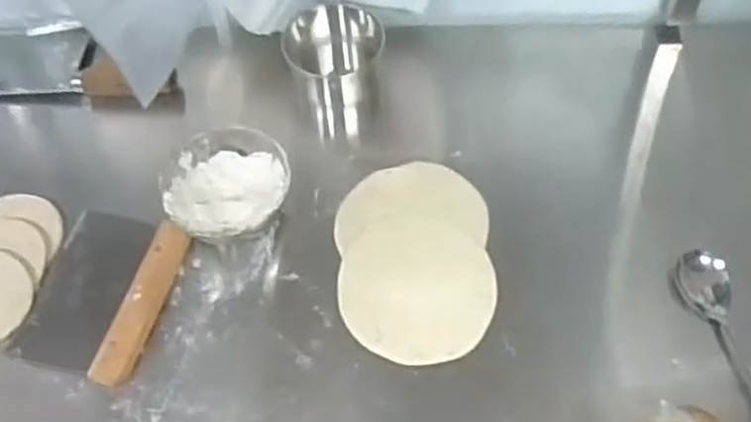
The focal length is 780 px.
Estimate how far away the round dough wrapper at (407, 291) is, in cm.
65.5
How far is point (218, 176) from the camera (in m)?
0.659
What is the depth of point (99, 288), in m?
0.660
